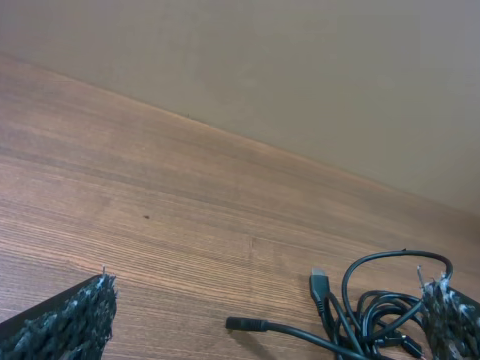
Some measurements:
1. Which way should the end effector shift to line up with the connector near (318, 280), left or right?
right
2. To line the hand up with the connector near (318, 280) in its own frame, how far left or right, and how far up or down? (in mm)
right by 48 / down by 177
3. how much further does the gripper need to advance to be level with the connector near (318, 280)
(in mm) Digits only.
195
